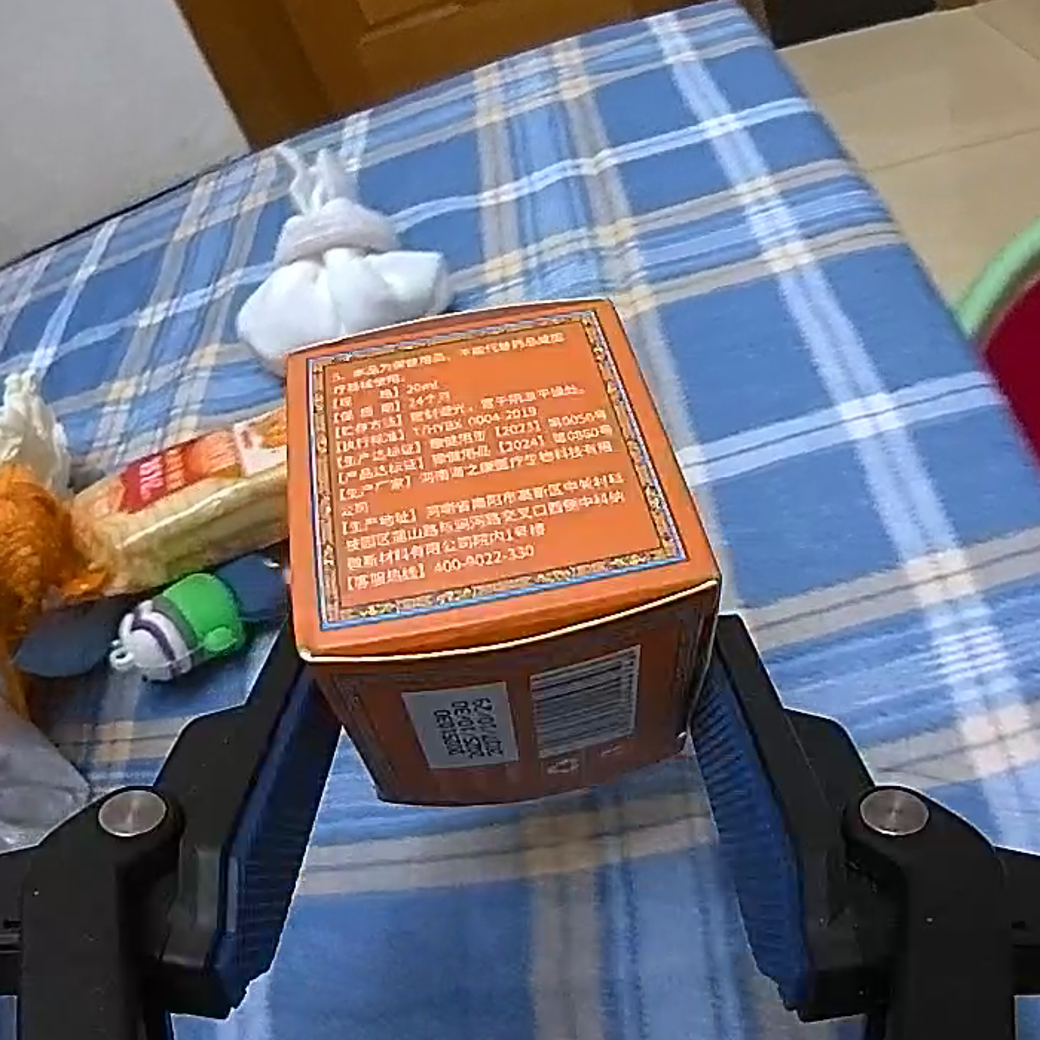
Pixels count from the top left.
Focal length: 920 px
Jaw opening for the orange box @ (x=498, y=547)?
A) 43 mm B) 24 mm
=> A) 43 mm
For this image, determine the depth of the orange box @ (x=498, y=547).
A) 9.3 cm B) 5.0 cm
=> A) 9.3 cm
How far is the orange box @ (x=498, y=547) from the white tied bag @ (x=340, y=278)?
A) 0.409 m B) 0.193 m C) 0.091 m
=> B) 0.193 m
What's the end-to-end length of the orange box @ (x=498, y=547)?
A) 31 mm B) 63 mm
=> B) 63 mm
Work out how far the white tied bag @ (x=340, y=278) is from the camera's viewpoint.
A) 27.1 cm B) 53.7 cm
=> A) 27.1 cm
